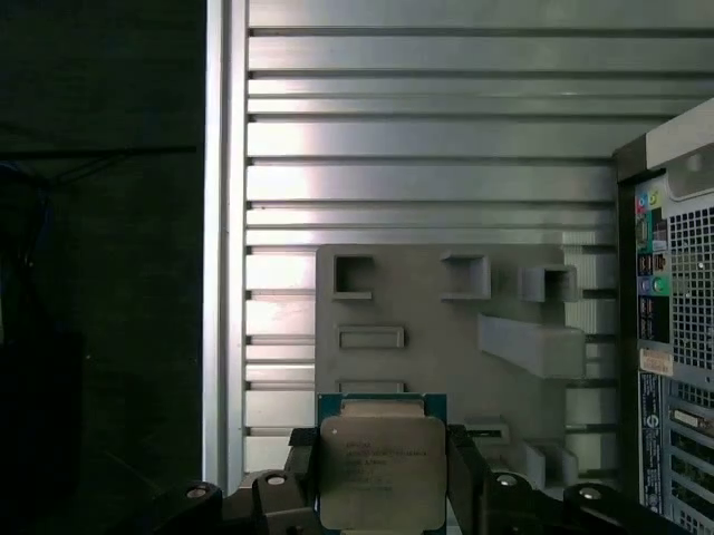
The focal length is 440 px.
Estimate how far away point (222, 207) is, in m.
0.396
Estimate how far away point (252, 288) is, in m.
0.393
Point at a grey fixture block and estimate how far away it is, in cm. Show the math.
Position in the image: (547, 350)
Endpoints: (528, 370), (535, 324)
Size in pixels = √((535 − 528)² + (370 − 324)²) = 47 px
True size ≈ 2.8 cm
Depth = focal length × true size ÷ size in pixels = 440 × 2.8 ÷ 47 = 26.2 cm
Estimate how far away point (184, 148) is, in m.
1.259
